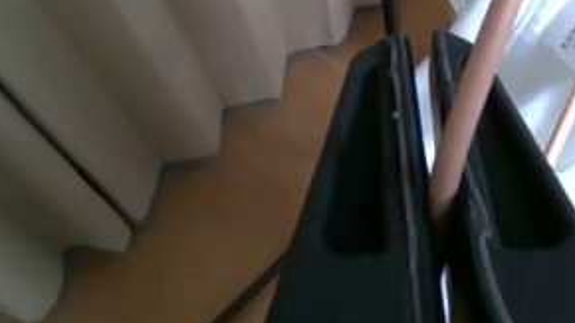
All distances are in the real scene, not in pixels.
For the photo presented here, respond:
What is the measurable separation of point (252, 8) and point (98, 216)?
0.486 metres

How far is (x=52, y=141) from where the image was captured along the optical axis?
43.44 inches

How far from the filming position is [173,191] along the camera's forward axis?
143.6 cm

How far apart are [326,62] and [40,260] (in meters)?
0.731

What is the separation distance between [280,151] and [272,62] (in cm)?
19.6

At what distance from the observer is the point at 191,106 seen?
1273 millimetres

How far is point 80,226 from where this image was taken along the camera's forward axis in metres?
1.277

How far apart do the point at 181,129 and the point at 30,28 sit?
41.4 cm

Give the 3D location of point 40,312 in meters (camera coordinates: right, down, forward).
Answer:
(-0.461, 0.280, 1.324)

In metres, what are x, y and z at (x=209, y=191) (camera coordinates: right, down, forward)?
(-0.161, 0.058, 1.414)

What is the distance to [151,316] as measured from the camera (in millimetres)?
1297

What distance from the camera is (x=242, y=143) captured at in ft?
4.789

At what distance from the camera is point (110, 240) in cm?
133.0

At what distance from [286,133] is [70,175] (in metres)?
0.474

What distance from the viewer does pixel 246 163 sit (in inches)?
56.40

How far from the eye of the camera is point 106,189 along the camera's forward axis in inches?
49.01

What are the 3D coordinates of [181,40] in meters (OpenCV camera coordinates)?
(-0.191, -0.225, 1.193)

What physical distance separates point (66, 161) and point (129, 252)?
0.307m
